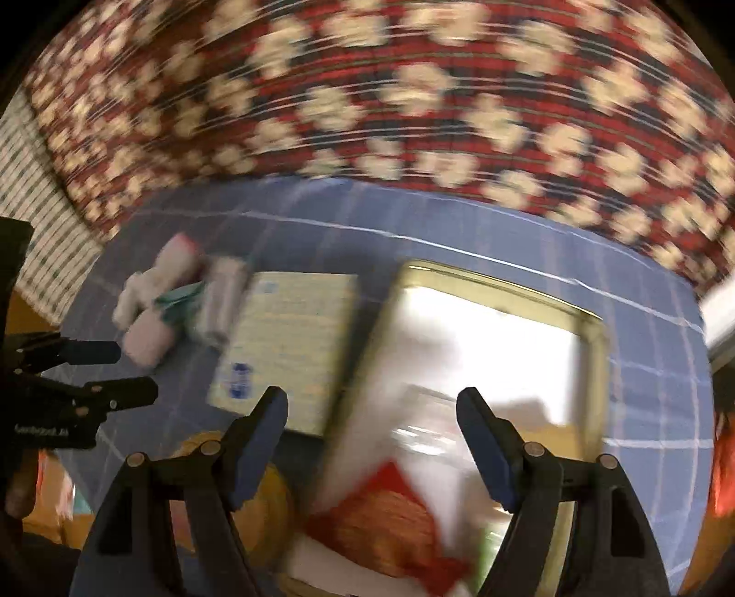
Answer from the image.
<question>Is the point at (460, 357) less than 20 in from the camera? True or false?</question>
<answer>true</answer>
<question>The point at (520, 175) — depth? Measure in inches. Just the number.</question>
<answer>12</answer>
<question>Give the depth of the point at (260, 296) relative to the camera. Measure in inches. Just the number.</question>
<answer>9</answer>
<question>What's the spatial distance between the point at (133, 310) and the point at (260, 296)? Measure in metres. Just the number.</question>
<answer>0.24</answer>
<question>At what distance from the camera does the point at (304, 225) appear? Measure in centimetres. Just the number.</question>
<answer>35</answer>
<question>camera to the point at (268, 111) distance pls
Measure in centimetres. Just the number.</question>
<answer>29</answer>
